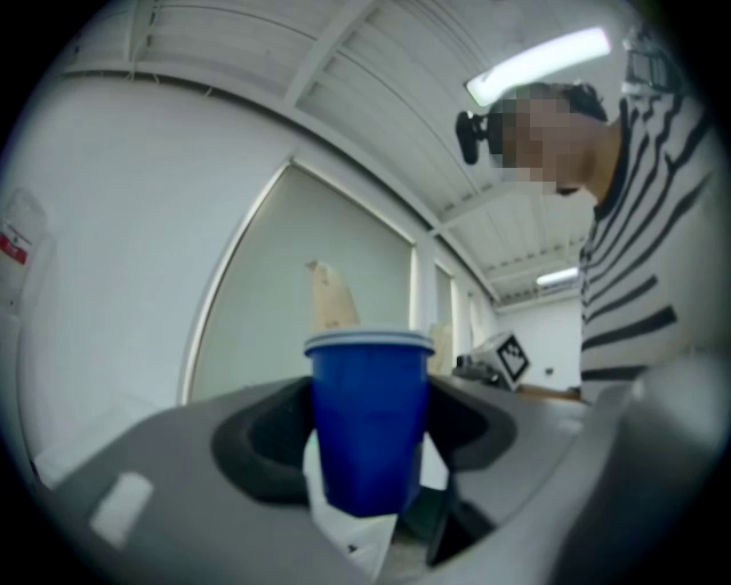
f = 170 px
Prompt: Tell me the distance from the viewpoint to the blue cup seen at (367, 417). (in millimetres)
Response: Around 62 mm.

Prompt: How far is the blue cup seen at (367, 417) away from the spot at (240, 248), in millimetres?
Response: Around 1071 mm.

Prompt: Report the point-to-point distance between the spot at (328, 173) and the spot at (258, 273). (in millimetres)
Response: Around 980 mm.

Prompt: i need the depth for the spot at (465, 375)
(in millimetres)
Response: Around 204 mm.

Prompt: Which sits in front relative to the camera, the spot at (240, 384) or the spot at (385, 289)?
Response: The spot at (240, 384).

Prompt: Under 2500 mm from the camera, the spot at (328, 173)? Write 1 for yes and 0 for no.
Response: 1

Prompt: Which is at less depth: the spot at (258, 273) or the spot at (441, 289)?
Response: The spot at (258, 273).

